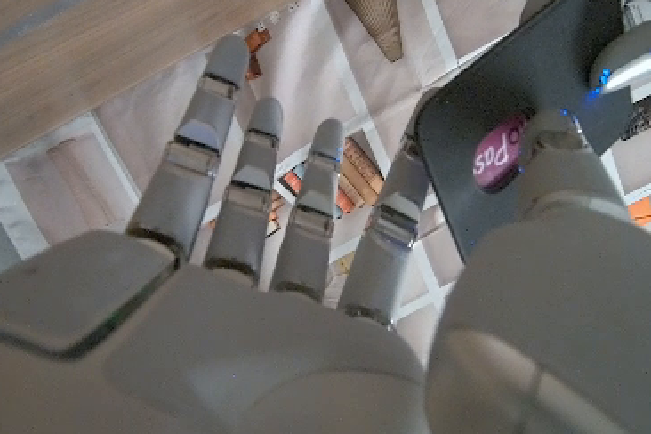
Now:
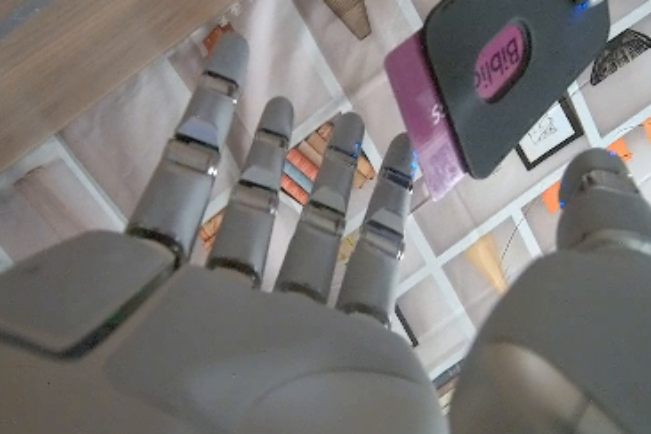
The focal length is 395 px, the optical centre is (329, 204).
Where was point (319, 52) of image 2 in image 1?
[349, 69]
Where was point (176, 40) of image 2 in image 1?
[215, 38]
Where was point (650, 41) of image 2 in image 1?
out of view
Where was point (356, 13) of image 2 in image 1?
[390, 36]
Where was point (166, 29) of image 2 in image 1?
[205, 27]
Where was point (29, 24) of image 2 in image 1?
[77, 8]
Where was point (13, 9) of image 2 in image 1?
out of view
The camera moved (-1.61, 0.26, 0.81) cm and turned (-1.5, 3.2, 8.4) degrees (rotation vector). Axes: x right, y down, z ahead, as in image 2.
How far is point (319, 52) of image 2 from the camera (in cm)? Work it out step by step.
Same point in image 1: (349, 69)
Lens distortion: small, but non-square pixels can throw off triangulation
Depth by eye ~ 57.5 cm
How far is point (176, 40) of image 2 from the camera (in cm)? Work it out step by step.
Same point in image 1: (215, 38)
Lens distortion: small, but non-square pixels can throw off triangulation
Depth by eye ~ 52.4 cm
